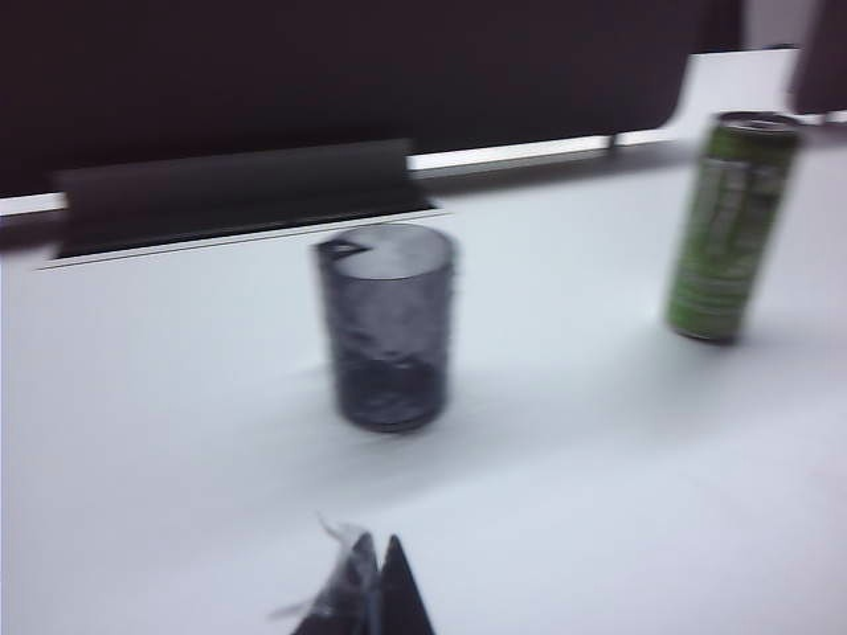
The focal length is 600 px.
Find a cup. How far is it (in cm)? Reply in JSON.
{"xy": [387, 324], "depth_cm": 30.7}
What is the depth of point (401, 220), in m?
0.627
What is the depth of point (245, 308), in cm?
46.5
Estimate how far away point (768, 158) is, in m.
0.357
